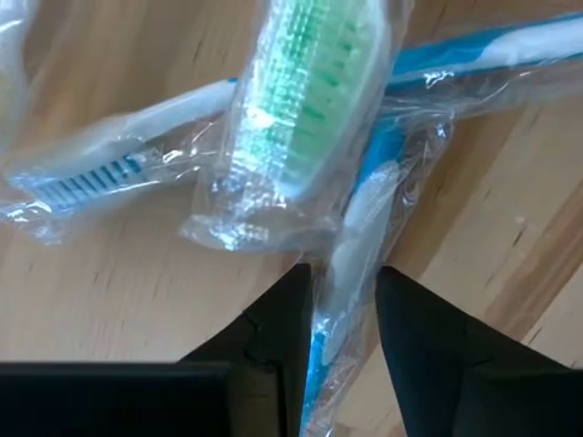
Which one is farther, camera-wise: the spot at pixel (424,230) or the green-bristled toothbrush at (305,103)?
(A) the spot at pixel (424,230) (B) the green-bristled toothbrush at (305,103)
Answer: A
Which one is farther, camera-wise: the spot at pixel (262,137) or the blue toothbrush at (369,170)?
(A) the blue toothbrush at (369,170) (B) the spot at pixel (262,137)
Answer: A
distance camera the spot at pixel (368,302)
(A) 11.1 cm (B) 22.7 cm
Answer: A
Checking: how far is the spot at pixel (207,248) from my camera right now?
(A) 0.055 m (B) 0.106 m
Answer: B
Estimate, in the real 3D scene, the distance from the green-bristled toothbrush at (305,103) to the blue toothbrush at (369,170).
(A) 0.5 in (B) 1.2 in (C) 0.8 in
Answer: B
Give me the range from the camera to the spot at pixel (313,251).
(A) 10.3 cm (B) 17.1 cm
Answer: A
